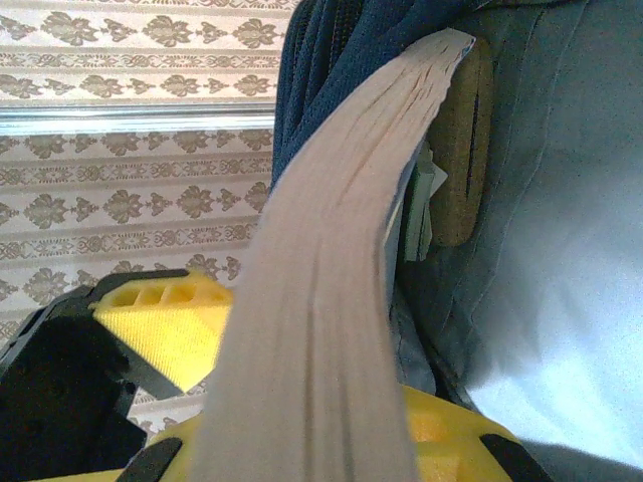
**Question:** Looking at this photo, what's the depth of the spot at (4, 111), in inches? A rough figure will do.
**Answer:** 28 in.

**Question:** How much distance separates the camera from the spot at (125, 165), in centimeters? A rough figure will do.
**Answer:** It's roughly 77 cm from the lens.

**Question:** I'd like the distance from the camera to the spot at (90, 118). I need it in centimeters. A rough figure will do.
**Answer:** 75 cm.

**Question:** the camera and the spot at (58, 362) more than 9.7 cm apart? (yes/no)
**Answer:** yes

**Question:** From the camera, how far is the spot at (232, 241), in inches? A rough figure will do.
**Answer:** I'd estimate 31 in.

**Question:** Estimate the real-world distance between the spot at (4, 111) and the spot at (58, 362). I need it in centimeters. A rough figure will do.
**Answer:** Looks like 80 cm.

